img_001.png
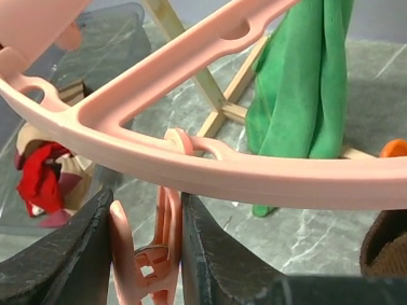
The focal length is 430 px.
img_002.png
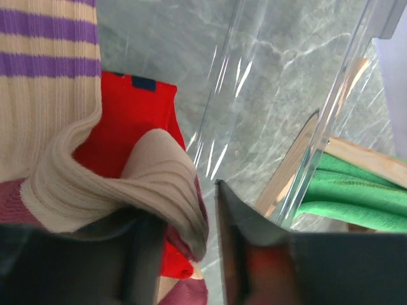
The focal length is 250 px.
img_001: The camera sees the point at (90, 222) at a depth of 4.2 in.
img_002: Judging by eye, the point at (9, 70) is 5.4 in from the camera.
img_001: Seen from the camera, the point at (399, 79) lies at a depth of 22.7 in.
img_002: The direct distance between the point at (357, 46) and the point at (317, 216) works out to 17.2 in.
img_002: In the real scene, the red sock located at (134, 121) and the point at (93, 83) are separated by 1.3 in, point to point.
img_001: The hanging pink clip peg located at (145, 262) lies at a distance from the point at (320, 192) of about 2.5 in.
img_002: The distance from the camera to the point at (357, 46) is 7.7 in.
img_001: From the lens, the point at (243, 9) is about 5.4 in away.
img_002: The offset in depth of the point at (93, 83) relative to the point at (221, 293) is -10.0 in.
